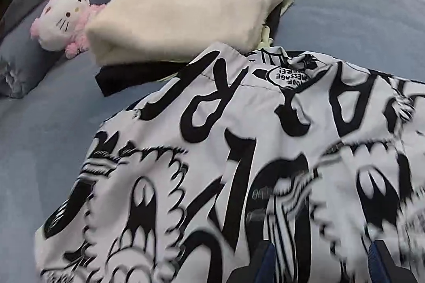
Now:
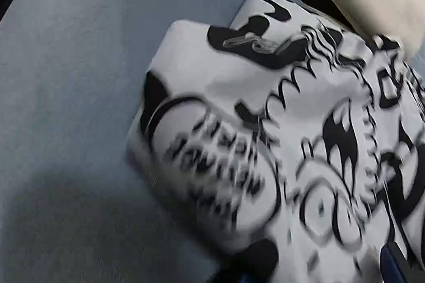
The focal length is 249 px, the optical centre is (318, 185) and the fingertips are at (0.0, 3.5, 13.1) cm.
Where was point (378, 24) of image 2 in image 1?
[201, 45]
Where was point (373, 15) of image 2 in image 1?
[193, 43]
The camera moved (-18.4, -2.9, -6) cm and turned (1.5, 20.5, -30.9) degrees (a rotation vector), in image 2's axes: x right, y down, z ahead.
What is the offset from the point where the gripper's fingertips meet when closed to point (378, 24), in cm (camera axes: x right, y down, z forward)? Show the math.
Match in image 1: (201, 45)
Lens distortion: too large to triangulate
Depth by eye ≈ 23.1 cm
Right of the camera ≈ 6.7 cm
Down from the camera ≈ -18.1 cm
From the fingertips = (right, down, depth) − fingertips = (6.7, -18.1, 23.1) − (0.0, 3.5, 13.1) = (6.7, -21.6, 10.0) cm
Would closing now pinch that exact spot? no
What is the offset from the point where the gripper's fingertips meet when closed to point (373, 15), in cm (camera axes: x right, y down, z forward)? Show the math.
Match in image 1: (193, 43)
Lens distortion: too large to triangulate
Depth by eye ≈ 22.5 cm
Right of the camera ≈ 6.1 cm
Down from the camera ≈ -18.8 cm
From the fingertips = (right, down, depth) − fingertips = (6.1, -18.8, 22.5) − (0.0, 3.5, 13.1) = (6.1, -22.3, 9.4) cm
Would closing now pinch that exact spot? no
